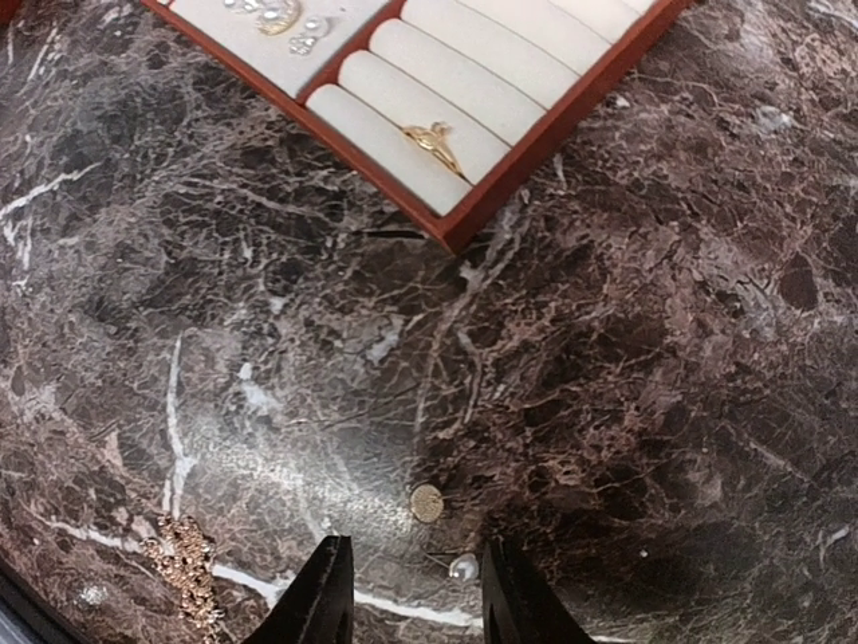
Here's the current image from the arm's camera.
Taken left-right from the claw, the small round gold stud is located 0.3 cm right.
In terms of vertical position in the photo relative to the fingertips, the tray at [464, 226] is further up.
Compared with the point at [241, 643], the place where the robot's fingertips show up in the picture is higher.
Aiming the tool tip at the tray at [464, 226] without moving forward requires 1.2 cm right and 6.0 cm up.
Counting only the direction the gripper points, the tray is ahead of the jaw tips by 5.0 cm.
